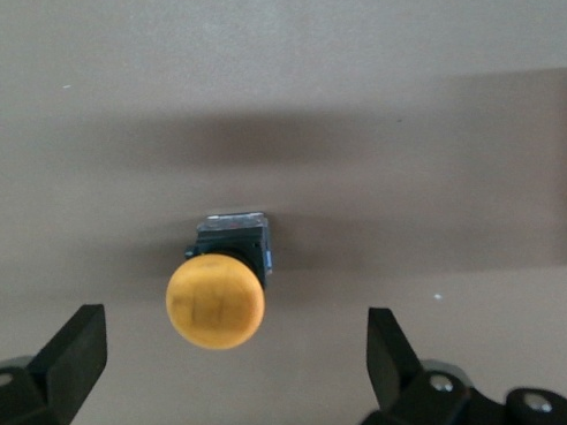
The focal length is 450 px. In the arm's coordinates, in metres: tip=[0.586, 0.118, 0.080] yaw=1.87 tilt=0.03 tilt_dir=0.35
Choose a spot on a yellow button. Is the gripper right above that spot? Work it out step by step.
Yellow button: pixel (216, 301)
Spot straight below the gripper: (241, 312)
Error right in the image ~ -0.009 m
Error up in the image ~ 0.005 m
Image right, in the arm's axes = (cos(yaw), sin(yaw)) = (cos(1.87), sin(1.87)) = (-0.295, 0.956)
Image up, in the arm's axes = (-sin(yaw), cos(yaw)) = (-0.956, -0.295)
Move = error right * image right + error up * image up = -0.009 * (-0.295, 0.956) + 0.005 * (-0.956, -0.295) = (-0.002, -0.010) m
Target = tip + move = (0.586, 0.118) + (-0.002, -0.010) = (0.584, 0.108) m
Distance to move = sqrt((-0.002)**2 + (-0.010)**2) = 0.010 m
Lined up (within 0.02 m)? 0.010 < 0.02, so yes
